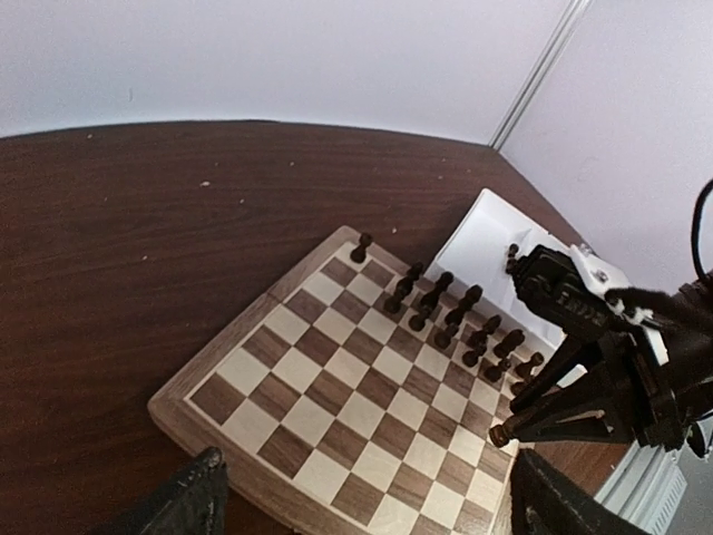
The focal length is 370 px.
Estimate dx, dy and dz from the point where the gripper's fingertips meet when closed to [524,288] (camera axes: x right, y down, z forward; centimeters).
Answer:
(7.0, -4.9, 6.7)

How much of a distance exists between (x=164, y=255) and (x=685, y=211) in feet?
3.00

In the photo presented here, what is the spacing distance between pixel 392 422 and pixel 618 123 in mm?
827

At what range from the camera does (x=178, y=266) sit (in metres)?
0.34

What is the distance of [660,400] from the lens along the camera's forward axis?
0.14 m

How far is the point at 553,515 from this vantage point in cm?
6.7

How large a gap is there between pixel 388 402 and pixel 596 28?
3.133 feet

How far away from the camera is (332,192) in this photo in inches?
19.99

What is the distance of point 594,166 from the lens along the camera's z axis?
75.5 cm

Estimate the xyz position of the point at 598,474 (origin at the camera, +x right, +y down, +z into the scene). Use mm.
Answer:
(268, 226, 338)

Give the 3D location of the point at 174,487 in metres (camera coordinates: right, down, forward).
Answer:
(-0.043, 0.047, 0.068)

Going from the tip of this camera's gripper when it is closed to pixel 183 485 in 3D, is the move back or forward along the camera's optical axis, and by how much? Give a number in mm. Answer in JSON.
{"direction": "back", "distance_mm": 24}

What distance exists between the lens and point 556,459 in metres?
0.34

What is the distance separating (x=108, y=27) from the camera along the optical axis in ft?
1.18

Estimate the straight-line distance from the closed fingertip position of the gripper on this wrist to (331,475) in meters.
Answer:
0.17

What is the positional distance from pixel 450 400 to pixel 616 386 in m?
0.17

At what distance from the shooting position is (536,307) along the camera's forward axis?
15.8 centimetres

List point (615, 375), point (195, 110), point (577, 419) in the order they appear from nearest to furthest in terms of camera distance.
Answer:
point (615, 375) → point (577, 419) → point (195, 110)

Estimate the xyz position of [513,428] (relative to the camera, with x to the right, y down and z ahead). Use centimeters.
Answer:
(9.6, 9.9, 22.2)

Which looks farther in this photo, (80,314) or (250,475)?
(80,314)

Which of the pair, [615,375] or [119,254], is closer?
[615,375]

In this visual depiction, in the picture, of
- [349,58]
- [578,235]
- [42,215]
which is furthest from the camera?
[578,235]

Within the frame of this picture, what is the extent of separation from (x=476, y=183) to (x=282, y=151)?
0.38 meters

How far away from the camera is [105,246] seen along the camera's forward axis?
31.6 centimetres

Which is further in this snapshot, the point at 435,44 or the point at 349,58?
the point at 435,44

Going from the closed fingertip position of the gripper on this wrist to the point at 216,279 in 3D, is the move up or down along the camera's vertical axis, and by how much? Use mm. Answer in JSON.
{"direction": "up", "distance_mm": 53}

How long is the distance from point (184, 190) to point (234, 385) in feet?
0.88
